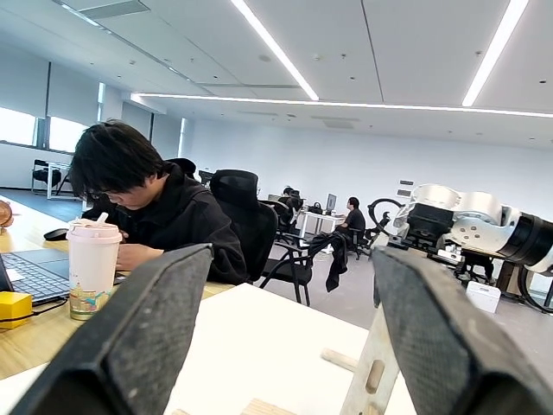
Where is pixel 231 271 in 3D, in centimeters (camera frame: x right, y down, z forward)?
(-16.8, 13.6, 81.6)

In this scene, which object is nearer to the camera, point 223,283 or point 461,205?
point 461,205

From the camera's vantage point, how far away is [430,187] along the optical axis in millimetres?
347

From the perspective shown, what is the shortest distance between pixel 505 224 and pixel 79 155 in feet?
2.96

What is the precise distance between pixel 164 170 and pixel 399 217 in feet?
2.50

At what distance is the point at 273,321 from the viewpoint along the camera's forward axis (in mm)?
603

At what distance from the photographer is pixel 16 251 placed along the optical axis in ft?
2.31

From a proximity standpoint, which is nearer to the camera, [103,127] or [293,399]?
[293,399]

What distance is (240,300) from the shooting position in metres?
0.68

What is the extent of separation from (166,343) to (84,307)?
1.818 feet

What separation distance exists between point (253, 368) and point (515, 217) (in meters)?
0.43

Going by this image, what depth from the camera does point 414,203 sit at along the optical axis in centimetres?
30.1

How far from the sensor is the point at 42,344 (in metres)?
0.41

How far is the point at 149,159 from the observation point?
74.3 centimetres

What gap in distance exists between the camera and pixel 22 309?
1.447 ft

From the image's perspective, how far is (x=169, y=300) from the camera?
6.9cm

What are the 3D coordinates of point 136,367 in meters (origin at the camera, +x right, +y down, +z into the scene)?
(-0.032, 0.030, 0.057)

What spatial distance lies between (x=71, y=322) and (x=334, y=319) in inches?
22.03

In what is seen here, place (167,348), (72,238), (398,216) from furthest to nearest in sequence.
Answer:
(72,238) > (398,216) > (167,348)

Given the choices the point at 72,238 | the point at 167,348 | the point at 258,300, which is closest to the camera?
the point at 167,348

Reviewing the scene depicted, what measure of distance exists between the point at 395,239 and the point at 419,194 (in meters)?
0.10

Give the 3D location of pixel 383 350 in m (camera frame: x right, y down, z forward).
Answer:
(0.096, 0.119, 0.255)

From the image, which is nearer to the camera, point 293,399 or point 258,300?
point 293,399
